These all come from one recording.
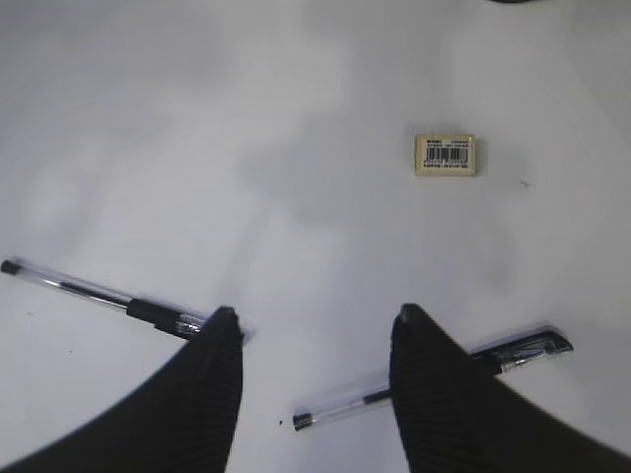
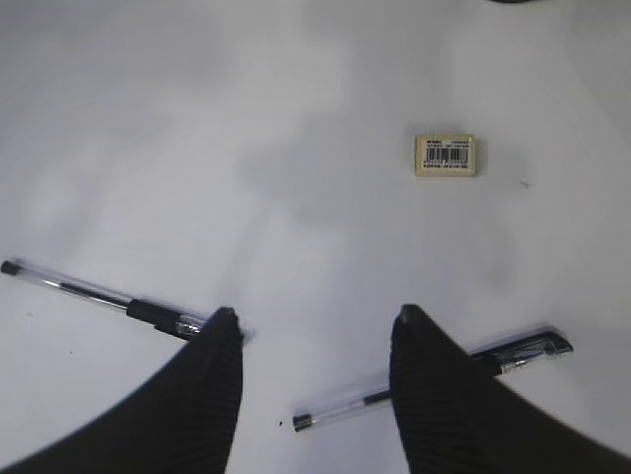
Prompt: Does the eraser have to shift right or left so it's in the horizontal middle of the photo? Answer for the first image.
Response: left

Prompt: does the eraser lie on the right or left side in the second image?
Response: right

